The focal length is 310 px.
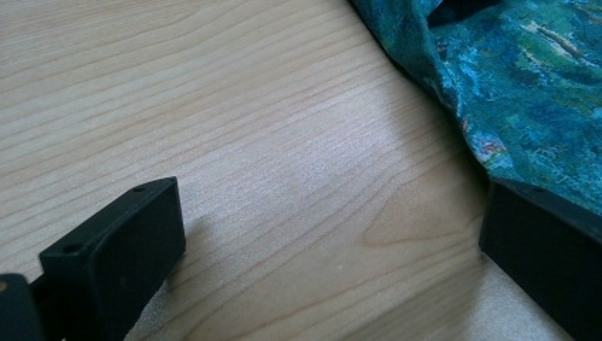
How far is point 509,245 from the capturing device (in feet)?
0.24

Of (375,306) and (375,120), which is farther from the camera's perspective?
(375,120)

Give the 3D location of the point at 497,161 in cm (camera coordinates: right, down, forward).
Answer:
(6.3, -0.3, 9.8)

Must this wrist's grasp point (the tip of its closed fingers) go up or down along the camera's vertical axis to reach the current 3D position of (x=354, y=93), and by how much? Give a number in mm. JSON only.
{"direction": "up", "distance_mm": 39}

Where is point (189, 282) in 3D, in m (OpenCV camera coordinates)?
(-0.033, 0.033, 0.091)

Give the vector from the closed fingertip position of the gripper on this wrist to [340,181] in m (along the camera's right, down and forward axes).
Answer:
(0.004, -0.004, -0.006)

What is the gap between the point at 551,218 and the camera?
62 millimetres

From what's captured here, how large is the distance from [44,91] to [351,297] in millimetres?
140

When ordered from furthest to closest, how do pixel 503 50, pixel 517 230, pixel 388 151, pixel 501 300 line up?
pixel 503 50 → pixel 388 151 → pixel 501 300 → pixel 517 230

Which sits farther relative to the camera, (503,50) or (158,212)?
(503,50)

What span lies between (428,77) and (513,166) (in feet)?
0.14

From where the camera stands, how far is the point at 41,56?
0.13m

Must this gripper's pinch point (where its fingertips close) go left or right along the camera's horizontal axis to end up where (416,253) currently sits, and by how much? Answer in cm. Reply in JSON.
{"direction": "right", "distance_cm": 2.7}

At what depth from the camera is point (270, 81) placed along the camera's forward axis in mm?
127

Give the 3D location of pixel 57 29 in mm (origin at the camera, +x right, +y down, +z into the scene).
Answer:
(-111, -64, 139)

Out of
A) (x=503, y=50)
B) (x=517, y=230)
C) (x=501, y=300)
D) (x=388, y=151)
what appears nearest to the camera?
(x=517, y=230)

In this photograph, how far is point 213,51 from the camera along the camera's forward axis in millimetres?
134

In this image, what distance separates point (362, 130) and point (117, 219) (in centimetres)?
8.6

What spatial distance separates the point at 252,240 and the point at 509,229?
70mm

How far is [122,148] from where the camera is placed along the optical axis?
11.2cm

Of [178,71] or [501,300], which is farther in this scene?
[178,71]

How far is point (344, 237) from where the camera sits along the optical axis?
9.8 cm

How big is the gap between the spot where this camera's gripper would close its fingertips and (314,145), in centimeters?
1.7

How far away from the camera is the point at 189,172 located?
108 millimetres

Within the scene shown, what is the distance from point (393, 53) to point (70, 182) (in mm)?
132

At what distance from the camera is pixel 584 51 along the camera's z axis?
136mm

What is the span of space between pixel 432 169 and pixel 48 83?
15.4 cm
